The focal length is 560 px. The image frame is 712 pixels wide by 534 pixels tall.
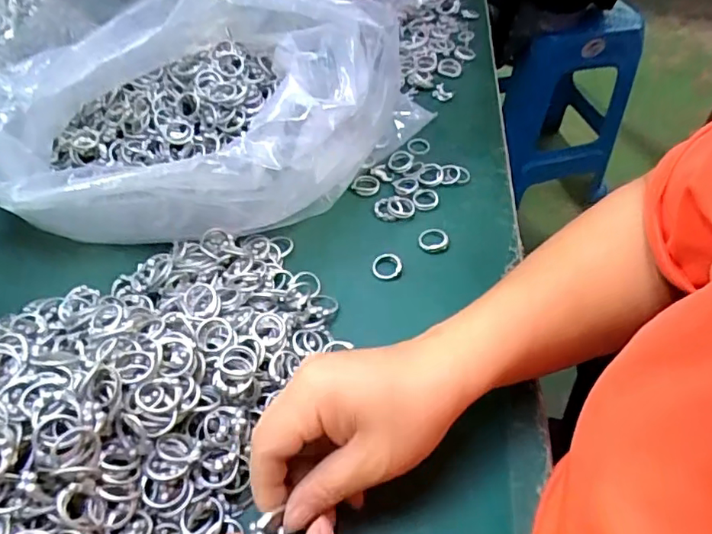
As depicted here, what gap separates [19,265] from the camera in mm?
411

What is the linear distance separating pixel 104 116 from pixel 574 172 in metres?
1.124

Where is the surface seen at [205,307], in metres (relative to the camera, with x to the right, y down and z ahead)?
(-0.095, 0.025, 0.361)

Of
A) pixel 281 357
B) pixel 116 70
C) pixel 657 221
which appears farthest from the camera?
pixel 116 70

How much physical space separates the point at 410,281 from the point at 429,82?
0.778ft

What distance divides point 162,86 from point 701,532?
0.440 m

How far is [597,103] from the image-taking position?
1.394m

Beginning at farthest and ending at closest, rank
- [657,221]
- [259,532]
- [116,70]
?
[116,70]
[657,221]
[259,532]

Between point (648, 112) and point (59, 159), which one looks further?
point (648, 112)

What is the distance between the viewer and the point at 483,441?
1.062 ft

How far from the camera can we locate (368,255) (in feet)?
1.370

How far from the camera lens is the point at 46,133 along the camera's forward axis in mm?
427

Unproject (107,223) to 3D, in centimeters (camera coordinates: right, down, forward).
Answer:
(-17.3, -3.1, 40.0)

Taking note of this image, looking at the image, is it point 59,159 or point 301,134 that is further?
point 59,159

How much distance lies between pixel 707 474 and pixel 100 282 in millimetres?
371

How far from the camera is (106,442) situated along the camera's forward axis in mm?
284

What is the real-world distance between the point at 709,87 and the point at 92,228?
1757mm

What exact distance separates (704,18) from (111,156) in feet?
6.234

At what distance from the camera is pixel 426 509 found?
30.2 cm

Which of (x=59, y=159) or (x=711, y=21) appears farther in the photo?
(x=711, y=21)

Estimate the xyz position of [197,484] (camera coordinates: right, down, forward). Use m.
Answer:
(-0.081, 0.112, 0.292)

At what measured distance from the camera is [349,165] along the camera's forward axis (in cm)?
40.1

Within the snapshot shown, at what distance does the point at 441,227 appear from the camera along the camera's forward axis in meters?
0.436
